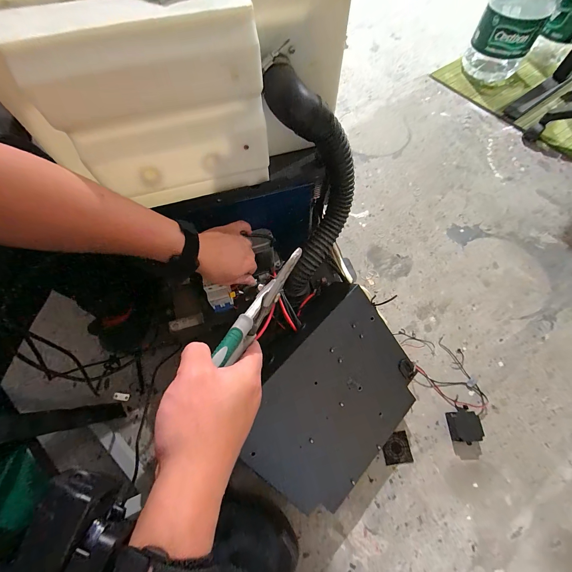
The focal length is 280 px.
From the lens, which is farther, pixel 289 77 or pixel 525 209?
pixel 525 209

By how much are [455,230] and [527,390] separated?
464mm

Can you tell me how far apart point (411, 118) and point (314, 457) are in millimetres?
1190

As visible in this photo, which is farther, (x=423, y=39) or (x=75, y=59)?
(x=423, y=39)

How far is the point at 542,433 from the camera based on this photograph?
621 mm

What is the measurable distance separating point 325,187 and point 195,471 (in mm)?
423

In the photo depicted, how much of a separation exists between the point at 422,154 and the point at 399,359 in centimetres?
78.5

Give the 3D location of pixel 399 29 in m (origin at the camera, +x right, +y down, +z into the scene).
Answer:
(0.555, -1.250, 1.354)

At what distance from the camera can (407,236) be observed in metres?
0.849

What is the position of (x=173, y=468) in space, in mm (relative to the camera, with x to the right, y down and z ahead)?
(-64, 103, 157)

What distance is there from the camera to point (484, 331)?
0.720m

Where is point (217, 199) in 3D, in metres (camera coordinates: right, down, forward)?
(-0.104, -0.131, 0.420)

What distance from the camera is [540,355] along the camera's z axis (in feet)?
2.290

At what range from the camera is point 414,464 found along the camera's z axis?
60.2 centimetres

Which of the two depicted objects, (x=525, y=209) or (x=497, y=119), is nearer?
(x=525, y=209)

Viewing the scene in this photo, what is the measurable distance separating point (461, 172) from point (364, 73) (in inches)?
25.28

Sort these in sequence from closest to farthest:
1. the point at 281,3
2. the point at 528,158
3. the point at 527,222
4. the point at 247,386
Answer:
1. the point at 247,386
2. the point at 281,3
3. the point at 527,222
4. the point at 528,158

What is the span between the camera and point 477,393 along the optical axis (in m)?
0.655

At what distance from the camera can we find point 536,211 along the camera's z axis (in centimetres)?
88.2

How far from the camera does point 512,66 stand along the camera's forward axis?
3.723 ft

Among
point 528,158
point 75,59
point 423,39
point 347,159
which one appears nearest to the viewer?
point 75,59

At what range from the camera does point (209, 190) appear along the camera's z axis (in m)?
0.406

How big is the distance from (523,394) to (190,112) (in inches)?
34.22
